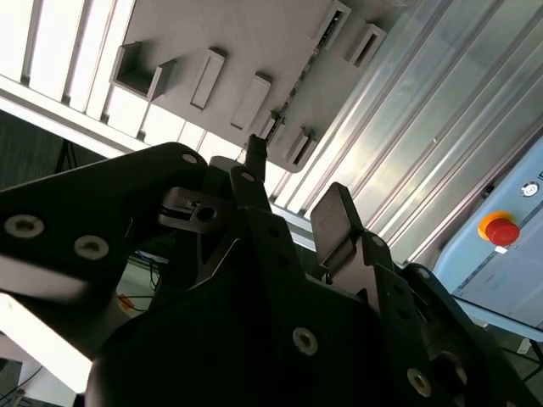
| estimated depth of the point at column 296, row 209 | 398 millimetres |
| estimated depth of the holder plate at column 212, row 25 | 297 millimetres |
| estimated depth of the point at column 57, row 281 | 61 millimetres |
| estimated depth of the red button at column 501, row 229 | 344 millimetres |
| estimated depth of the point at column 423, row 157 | 363 millimetres |
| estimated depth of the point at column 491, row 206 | 352 millimetres |
